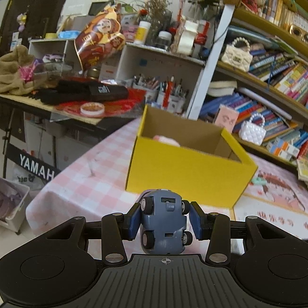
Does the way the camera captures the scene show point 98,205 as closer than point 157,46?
Yes

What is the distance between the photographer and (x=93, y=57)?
679 millimetres

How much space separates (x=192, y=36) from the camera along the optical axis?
56.4 centimetres

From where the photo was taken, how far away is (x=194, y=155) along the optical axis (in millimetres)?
288

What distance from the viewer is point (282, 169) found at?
0.687 meters

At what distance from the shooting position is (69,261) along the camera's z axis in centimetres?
5.3

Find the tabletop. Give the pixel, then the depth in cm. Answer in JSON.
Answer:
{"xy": [90, 175], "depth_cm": 34.2}

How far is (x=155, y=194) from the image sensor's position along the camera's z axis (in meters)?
0.139

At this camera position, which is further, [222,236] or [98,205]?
[98,205]

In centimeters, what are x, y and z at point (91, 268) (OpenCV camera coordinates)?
(-2.4, 4.1, 5.1)

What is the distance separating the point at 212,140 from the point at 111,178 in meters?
0.308

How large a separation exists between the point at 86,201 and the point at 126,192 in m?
0.080

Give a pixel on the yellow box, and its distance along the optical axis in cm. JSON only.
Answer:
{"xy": [190, 175], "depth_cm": 30.8}

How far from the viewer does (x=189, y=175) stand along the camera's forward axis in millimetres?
309

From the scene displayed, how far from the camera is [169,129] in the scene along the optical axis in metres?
0.488

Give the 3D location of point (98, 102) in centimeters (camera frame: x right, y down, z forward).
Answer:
(-21.1, -19.4, 63.2)

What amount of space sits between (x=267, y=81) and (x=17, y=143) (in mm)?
2061

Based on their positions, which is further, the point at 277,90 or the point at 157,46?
the point at 157,46

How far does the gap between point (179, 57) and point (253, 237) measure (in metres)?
0.800
